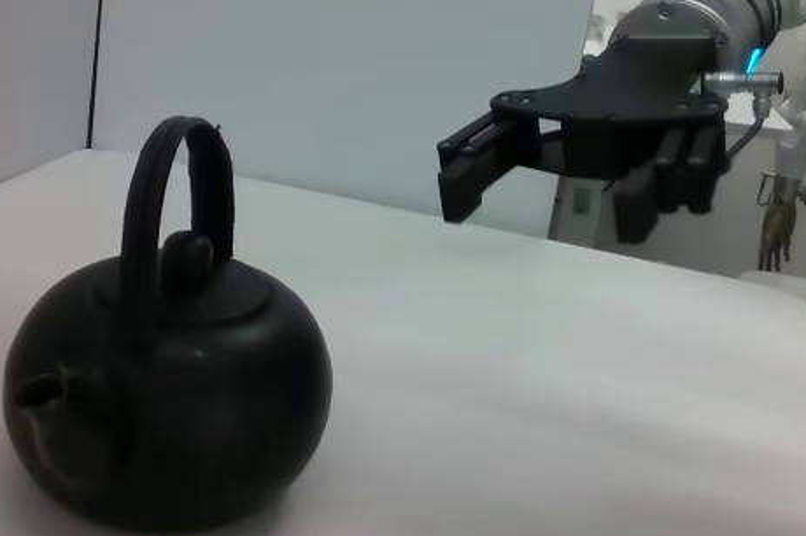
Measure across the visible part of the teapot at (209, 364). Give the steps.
True size ~ 12.2 cm
Endpoints: (75, 273), (319, 440)
Size in the image = sqrt((319 - 75)**2 + (440 - 273)**2) = 296 px
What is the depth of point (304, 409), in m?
0.425
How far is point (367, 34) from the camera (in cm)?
86.6
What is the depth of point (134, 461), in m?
0.389
